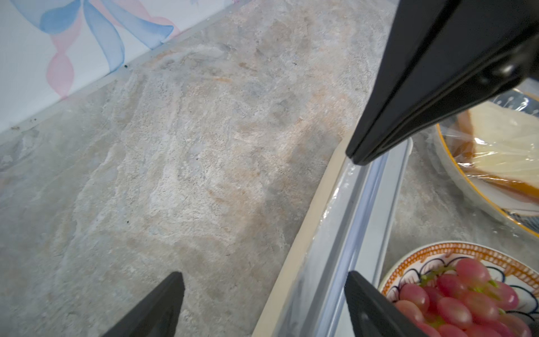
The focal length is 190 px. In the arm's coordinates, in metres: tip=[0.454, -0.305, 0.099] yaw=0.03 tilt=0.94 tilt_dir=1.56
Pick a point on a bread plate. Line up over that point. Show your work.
Bread plate: at (464, 186)
Spot straight below the gripper: (261, 276)
Gap right in the image ≈ 0.210 m
Gap up in the image ≈ 0.077 m
Image right, in the arm's axes = (cos(yaw), sin(yaw)) = (cos(0.03), sin(0.03)) = (1.000, 0.030)
Image up, in the arm's axes = (-sin(yaw), cos(yaw)) = (-0.030, 1.000)
Move = gap right × image right + gap up × image up = 0.210 × (1.000, 0.030) + 0.077 × (-0.030, 1.000) = (0.208, 0.083) m
Goal = tip + move = (0.454, -0.305) + (0.208, 0.083) = (0.662, -0.222) m
Length of the move = √(0.208² + 0.083²) = 0.224 m
Lined up before moving (within 0.02 m)? 0.224 ≥ 0.02, so no
